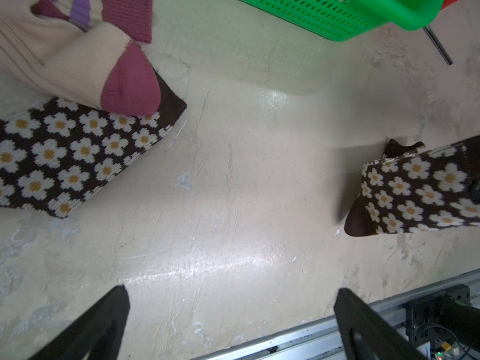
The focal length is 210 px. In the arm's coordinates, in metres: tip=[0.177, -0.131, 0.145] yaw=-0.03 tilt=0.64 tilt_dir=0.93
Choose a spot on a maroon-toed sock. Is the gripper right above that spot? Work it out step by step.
Maroon-toed sock: at (92, 70)
Spot straight below the gripper: (188, 239)
Gap right in the image ≈ -0.079 m
Gap up in the image ≈ 0.134 m
Image right, in the arm's axes = (cos(yaw), sin(yaw)) = (cos(-0.03), sin(-0.03)) = (1.000, -0.030)
Image up, in the arm's axes = (-sin(yaw), cos(yaw)) = (0.030, 1.000)
Move = gap right × image right + gap up × image up = -0.079 × (1.000, -0.030) + 0.134 × (0.030, 1.000) = (-0.075, 0.136) m
Target = tip + move = (0.177, -0.131) + (-0.075, 0.136) = (0.102, 0.005) m
Length of the move = √((-0.075)² + 0.136²) = 0.155 m
Lined up (within 0.02 m)? 0.155 ≥ 0.02, so no
